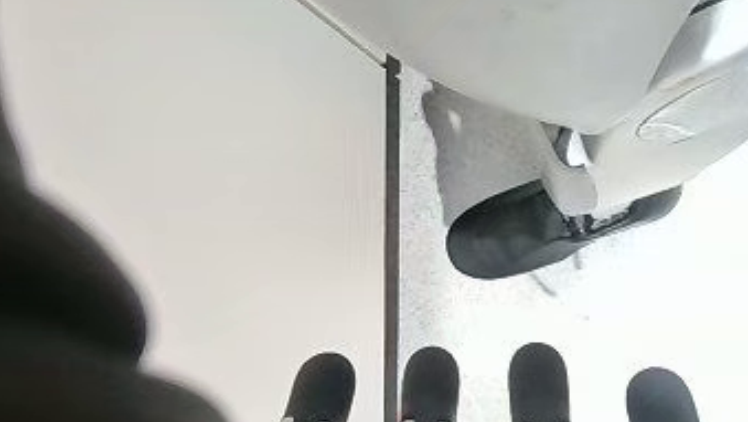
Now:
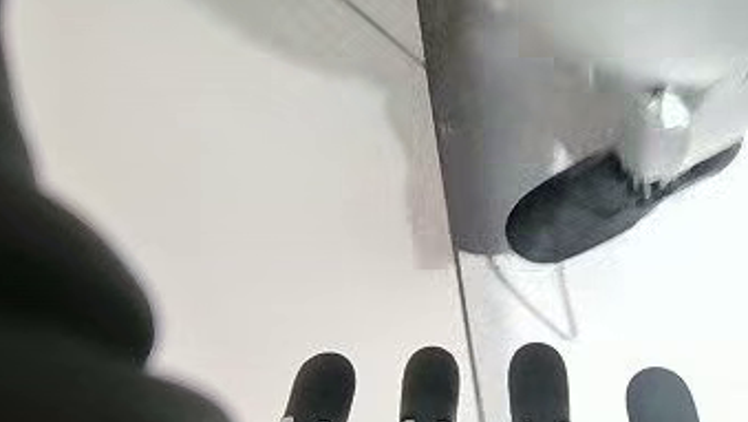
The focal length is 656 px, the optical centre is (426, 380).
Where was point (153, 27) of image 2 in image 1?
[45, 24]
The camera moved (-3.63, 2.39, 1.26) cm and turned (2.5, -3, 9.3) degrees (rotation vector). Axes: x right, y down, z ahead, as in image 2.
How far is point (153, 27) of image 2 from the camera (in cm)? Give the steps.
Match in image 1: (45, 24)
Lens distortion: small
With the camera's turn undone = (45, 24) rotated by (-2.5, 3, -9.3) degrees = (49, 130)
Shift in x = 49 - 153 = -104 px
Pixels from centre = 49 - 426 = -377 px
Depth = (focal length * move right - pixels from centre * move ahead) / shift = (656 * (-3.63) - (-377) * 1.26) / (-104) = (-2381.28 - (-475.02)) / (-104) = -1906.26 / (-104) = 18.3 cm
